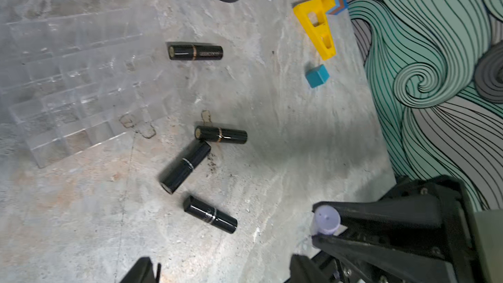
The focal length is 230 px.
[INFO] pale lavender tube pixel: (326, 219)
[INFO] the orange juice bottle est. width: Can't see any orange juice bottle.
